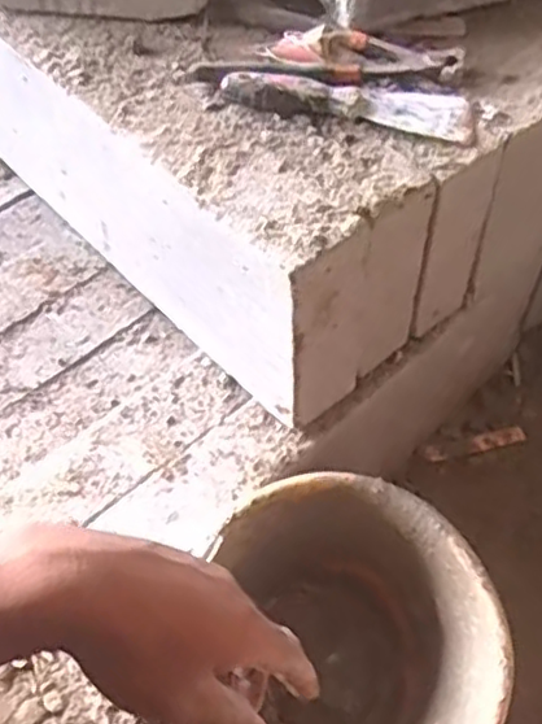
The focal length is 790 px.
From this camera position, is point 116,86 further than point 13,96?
No

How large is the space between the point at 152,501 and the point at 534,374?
1.734 ft

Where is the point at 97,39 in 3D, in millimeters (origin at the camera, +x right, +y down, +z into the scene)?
(-148, -276, 680)

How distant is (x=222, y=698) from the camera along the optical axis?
0.358 meters

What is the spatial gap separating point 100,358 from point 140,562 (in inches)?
16.91

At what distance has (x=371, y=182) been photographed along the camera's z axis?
571 millimetres

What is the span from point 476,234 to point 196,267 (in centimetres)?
24.2

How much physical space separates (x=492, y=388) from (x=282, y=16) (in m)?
0.488

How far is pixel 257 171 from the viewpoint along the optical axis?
577 mm

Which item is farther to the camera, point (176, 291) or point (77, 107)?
point (176, 291)

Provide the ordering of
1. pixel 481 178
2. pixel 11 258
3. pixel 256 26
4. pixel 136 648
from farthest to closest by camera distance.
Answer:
pixel 11 258
pixel 256 26
pixel 481 178
pixel 136 648

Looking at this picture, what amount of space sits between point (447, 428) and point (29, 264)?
19.47 inches

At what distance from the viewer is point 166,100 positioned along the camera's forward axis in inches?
24.76

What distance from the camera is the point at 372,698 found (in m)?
0.712

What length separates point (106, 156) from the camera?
0.654m

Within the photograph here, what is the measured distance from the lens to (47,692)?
740 mm

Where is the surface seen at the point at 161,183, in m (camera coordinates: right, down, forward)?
(-0.082, -0.134, 0.597)

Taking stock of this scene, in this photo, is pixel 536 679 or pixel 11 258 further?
pixel 11 258

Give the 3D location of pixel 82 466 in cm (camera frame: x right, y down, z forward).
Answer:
(-15.7, 8.7, 66.0)

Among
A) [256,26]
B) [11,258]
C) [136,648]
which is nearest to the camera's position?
[136,648]

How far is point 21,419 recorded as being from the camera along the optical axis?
0.703 metres

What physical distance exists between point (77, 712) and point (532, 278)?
62.6 cm

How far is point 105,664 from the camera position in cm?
33.3
